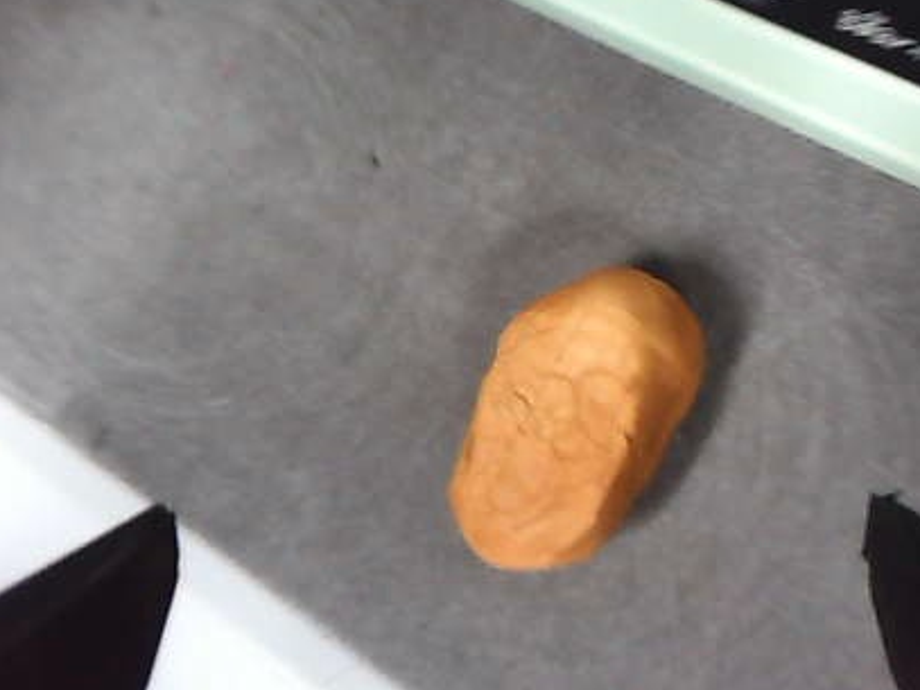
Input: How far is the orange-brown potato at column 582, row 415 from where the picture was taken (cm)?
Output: Looks like 26.6 centimeters.
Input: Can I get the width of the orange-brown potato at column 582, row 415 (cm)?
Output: Best guess: 5.4 centimeters.
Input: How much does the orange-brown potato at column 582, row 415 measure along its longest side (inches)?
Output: Around 3.5 inches, longest side.
